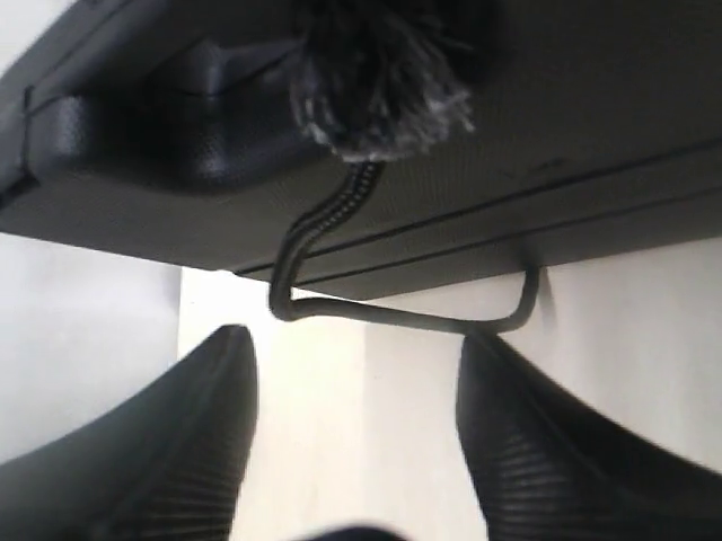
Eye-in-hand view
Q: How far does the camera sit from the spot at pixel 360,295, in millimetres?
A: Depth: 321 mm.
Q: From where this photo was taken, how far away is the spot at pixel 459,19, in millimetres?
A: It's roughly 104 mm from the lens.
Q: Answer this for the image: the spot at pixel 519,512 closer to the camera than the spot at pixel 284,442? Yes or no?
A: Yes.
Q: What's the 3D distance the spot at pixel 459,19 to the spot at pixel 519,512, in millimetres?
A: Estimated: 84 mm.
